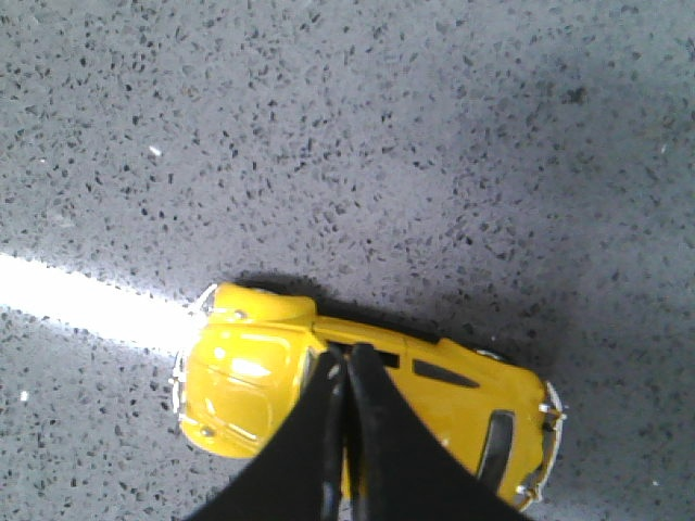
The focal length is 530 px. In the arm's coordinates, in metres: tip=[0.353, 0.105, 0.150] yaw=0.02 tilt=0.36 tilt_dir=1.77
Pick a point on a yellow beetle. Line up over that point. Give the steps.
Yellow beetle: pixel (489, 409)
Spot straight below the gripper: (363, 348)
Offset right in the picture ≈ 0.033 m
Offset up in the picture ≈ -0.011 m
Picture right, in the arm's axes = (cos(yaw), sin(yaw)) = (cos(0.02), sin(0.02)) = (1.000, 0.020)
Picture up, in the arm's axes = (-sin(yaw), cos(yaw)) = (-0.020, 1.000)
Move = offset right × picture right + offset up × picture up = 0.033 × (1.000, 0.020) + (-0.011) × (-0.020, 1.000) = (0.033, -0.010) m
New position = tip + move = (0.353, 0.105) + (0.033, -0.010) = (0.386, 0.095) m
Distance to move = √(0.033² + (-0.010)²) = 0.034 m
Lined up before the move (within 0.02 m)? 0.034 ≥ 0.02, so no
